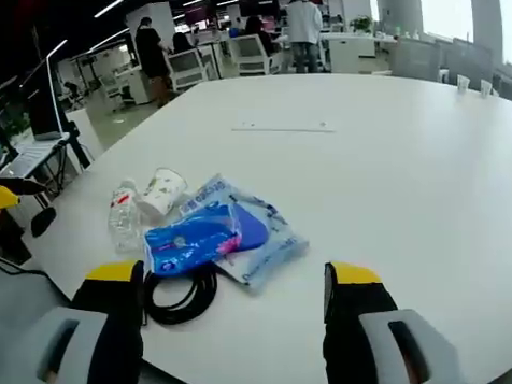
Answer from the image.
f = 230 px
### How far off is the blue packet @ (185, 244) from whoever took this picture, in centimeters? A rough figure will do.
30

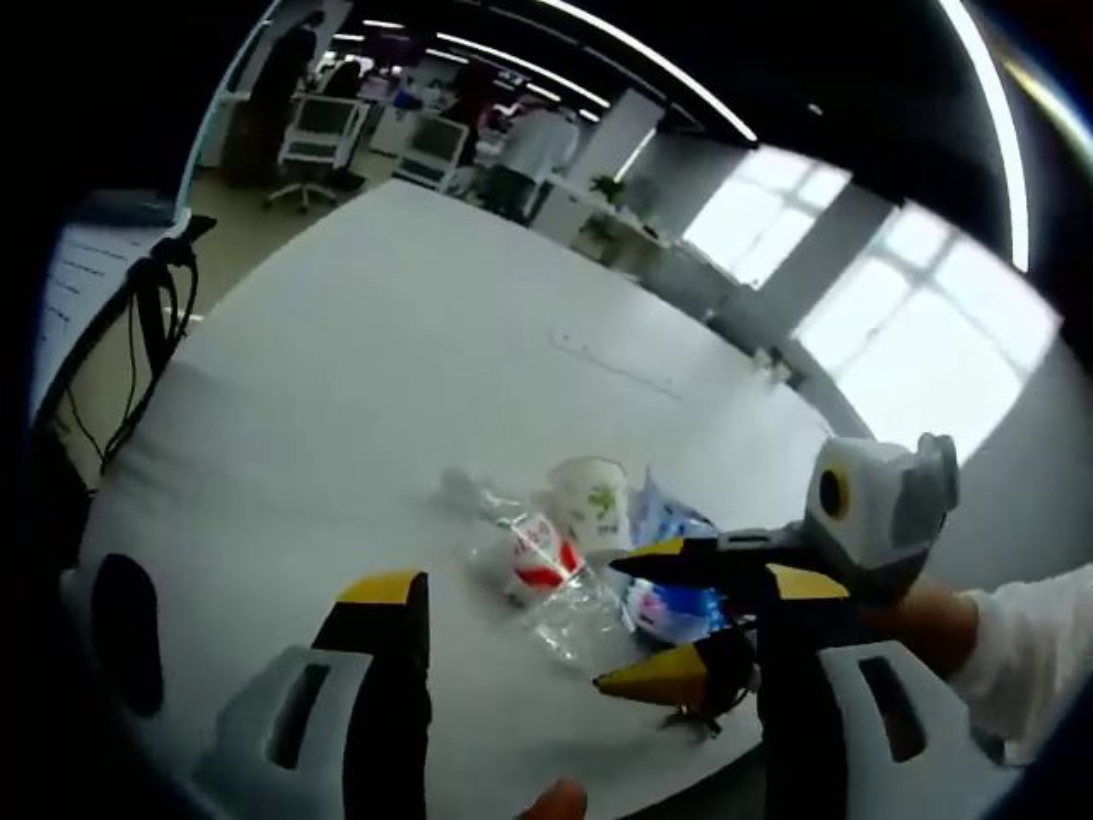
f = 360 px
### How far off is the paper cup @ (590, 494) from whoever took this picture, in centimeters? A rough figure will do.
29

